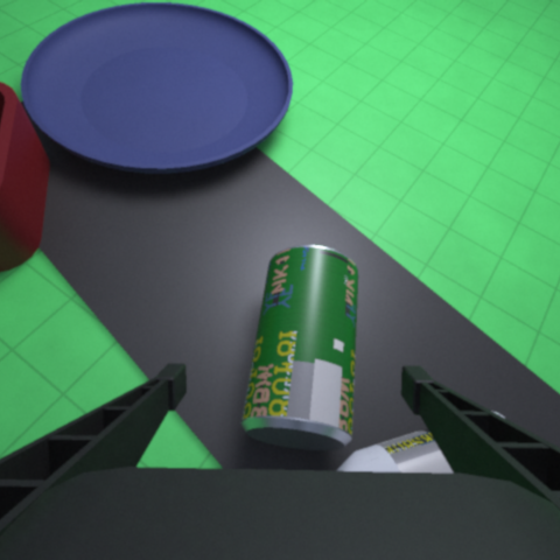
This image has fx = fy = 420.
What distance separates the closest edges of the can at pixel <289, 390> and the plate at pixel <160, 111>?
0.116 m

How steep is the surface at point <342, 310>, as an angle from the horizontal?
34 deg

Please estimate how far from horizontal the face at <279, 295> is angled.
44 deg

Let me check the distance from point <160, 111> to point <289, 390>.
0.326 m

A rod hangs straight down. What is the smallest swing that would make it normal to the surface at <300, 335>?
12 deg

